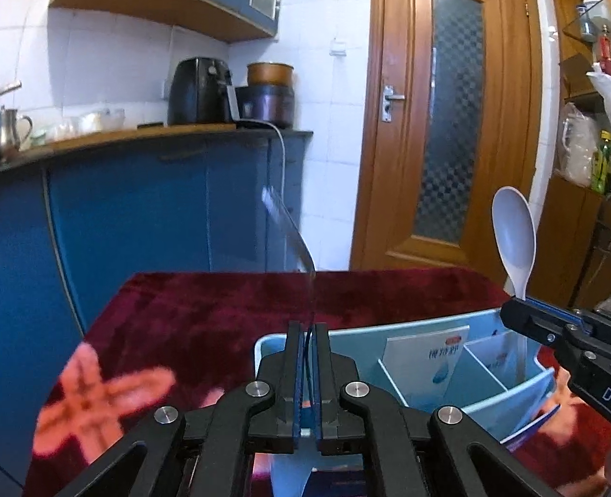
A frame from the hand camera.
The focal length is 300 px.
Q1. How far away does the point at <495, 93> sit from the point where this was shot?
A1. 1025 mm.

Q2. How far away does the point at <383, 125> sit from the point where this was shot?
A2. 1282 mm.

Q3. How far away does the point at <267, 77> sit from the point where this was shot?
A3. 1181 mm.

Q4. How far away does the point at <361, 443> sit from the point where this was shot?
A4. 64 mm.

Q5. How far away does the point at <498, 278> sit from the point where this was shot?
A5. 1299 mm.

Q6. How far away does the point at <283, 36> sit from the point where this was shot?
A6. 1263 mm.

